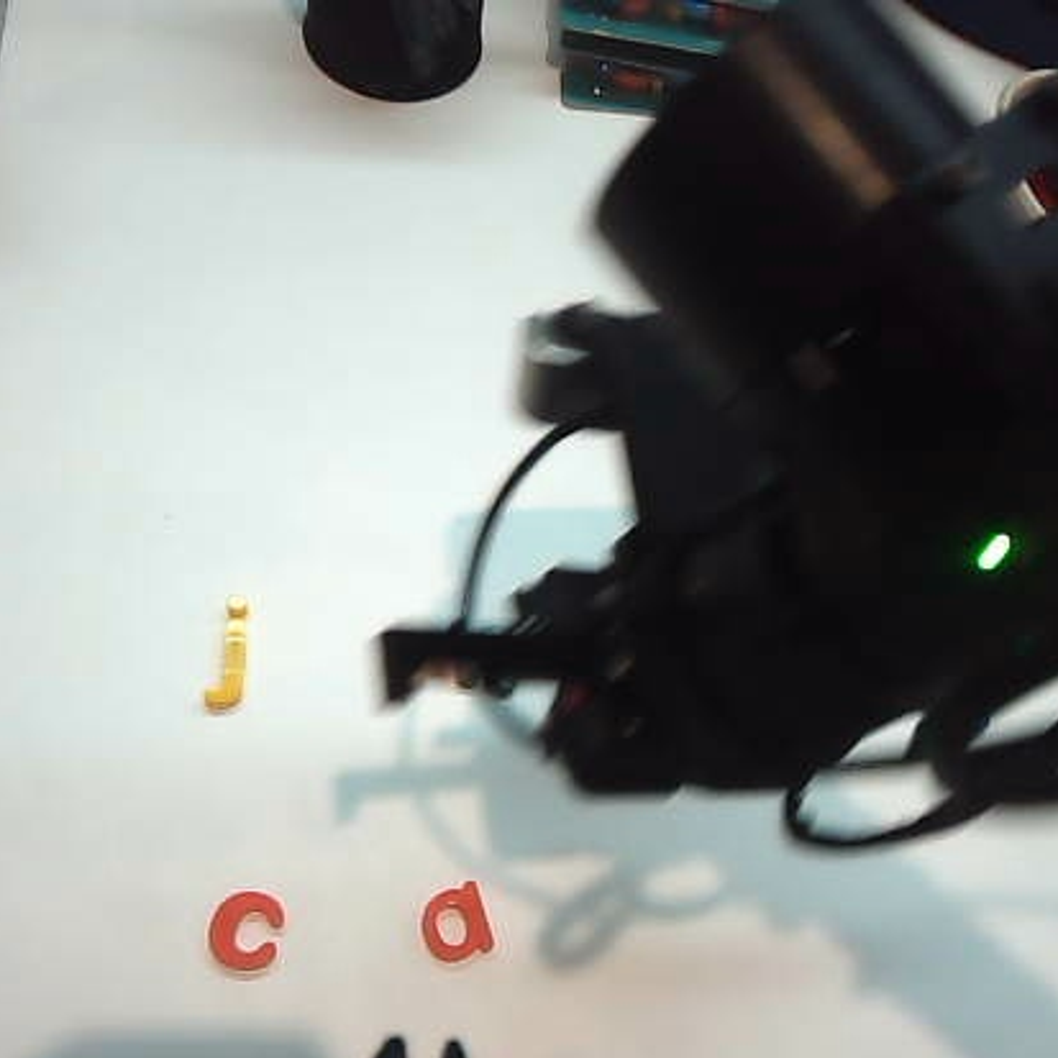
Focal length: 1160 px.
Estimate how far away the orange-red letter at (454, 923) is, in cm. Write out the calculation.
Physical size ≈ 2.2 cm
Opposite edges: (443, 890), (465, 956)
Apparent size = √((465 − 443)² + (956 − 890)²) = 70 px
Distance = focal length × physical size / apparent size = 1160 × 2.2 / 70 = 36.5 cm
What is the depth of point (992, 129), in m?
0.172
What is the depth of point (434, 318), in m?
0.491
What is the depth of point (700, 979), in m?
0.383
